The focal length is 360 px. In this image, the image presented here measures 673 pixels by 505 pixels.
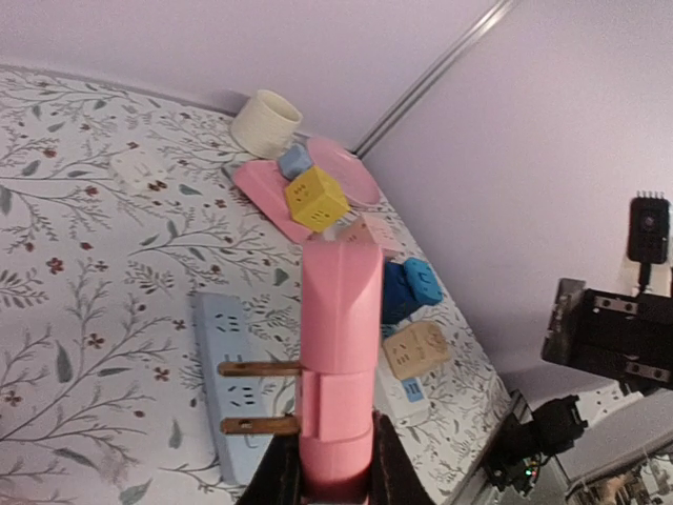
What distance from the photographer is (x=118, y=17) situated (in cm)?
38.4

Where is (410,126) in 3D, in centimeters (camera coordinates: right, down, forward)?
(20.0, -31.5, 88.5)

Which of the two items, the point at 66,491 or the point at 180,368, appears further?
the point at 180,368

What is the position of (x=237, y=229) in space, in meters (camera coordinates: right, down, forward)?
(-0.123, -0.023, 0.445)

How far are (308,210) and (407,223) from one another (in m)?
0.479

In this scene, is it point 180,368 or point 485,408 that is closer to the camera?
point 180,368

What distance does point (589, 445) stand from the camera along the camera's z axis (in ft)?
1.893

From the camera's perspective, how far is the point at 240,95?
0.632 meters

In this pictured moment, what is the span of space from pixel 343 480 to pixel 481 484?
1.696ft

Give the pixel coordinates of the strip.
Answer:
(226, 368)

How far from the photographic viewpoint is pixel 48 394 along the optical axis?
18.9 cm

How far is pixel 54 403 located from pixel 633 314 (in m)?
0.436

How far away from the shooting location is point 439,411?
474 mm

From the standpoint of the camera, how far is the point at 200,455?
24.2 cm

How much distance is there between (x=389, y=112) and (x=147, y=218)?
0.718m

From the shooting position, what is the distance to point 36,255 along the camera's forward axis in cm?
24.0

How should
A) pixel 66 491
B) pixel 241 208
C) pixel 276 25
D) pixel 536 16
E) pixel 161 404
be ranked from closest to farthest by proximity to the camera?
pixel 66 491 < pixel 161 404 < pixel 241 208 < pixel 276 25 < pixel 536 16

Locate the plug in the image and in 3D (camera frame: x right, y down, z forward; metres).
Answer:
(339, 358), at (0.001, 0.021, 0.066)

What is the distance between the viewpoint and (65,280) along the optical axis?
0.251 m
